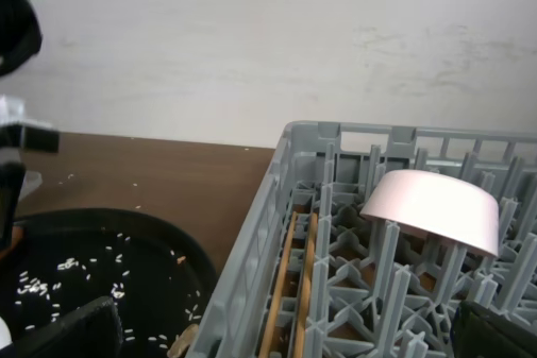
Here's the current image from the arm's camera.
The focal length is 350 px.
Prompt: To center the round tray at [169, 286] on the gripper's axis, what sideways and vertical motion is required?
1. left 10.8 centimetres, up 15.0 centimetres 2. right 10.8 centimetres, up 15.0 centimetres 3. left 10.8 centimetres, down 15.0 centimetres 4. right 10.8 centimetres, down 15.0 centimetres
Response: 3.

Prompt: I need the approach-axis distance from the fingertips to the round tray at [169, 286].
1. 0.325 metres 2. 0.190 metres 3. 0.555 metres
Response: 2.

